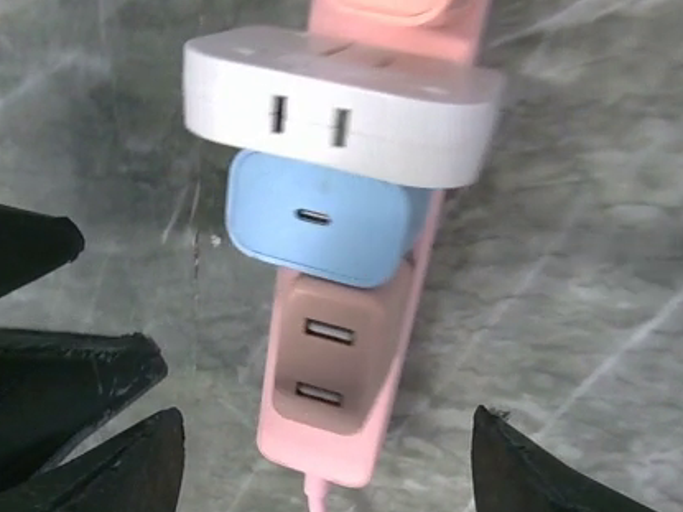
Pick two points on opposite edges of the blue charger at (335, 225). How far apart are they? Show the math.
Actual size ≈ 4.4 cm
Edge pixels: (228, 201), (412, 243)
Size in the image = √((412 − 228)² + (243 − 201)²) = 189 px
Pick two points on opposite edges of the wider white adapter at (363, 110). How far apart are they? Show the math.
Actual size ≈ 6.3 cm
Edge pixels: (182, 74), (491, 136)
Size in the image = √((491 − 182)² + (136 − 74)²) = 315 px
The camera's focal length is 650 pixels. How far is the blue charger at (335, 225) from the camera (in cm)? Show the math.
Distance from the camera = focal length × actual size / size in the image = 650 × 4.4 / 189 = 15.1 cm
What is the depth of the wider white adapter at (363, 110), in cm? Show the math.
Distance from the camera = focal length × actual size / size in the image = 650 × 6.3 / 315 = 13.0 cm
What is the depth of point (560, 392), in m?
0.229
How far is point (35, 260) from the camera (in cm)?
21.3
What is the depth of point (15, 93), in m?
0.238
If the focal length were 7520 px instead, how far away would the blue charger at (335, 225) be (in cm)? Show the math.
Distance from the camera = focal length × actual size / size in the image = 7520 × 4.4 / 189 = 175.1 cm
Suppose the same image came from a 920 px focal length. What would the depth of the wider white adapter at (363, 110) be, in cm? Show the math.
Distance from the camera = focal length × actual size / size in the image = 920 × 6.3 / 315 = 18.4 cm
